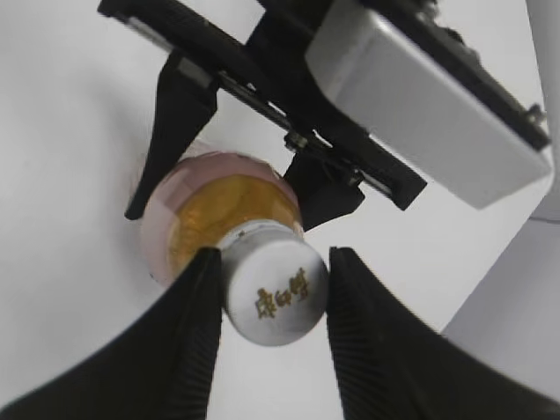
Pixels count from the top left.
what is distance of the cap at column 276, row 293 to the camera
11.9 centimeters

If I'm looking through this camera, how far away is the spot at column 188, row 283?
9.8 centimeters

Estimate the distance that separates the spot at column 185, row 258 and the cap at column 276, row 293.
5.2 centimeters

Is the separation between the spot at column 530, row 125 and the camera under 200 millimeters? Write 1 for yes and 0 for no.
1

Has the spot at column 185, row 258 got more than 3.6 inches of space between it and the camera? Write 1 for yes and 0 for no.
1

